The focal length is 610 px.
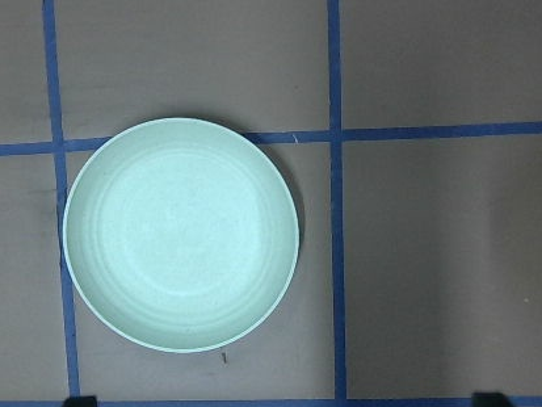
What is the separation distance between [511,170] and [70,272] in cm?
38.6

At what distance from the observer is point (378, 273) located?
0.539 m

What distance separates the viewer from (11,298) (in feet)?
1.786

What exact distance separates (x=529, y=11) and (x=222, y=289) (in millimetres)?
349

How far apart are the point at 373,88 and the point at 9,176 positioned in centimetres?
32.9

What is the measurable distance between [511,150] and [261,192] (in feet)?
0.702

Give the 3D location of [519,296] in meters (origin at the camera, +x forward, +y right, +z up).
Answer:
(0.541, 0.214, -0.080)

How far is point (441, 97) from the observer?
520 millimetres

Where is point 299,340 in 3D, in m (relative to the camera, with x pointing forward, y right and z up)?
(0.547, 0.025, -0.122)

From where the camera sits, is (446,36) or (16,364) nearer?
(446,36)

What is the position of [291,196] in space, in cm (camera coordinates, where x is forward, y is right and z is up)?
(53.1, 1.8, 0.6)

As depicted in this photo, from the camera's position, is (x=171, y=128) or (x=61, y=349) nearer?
(x=171, y=128)

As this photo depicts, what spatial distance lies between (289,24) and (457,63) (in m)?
0.145

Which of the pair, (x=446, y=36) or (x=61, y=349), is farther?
(x=61, y=349)

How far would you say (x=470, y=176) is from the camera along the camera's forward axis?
0.528 m

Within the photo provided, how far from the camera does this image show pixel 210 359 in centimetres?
55.0

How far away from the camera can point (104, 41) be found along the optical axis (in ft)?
1.690

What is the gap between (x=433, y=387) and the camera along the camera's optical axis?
55.2 cm

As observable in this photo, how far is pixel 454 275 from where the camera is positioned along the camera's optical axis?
539 millimetres

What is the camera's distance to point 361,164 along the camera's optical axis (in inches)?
20.76

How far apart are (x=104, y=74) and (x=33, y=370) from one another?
28.0 cm
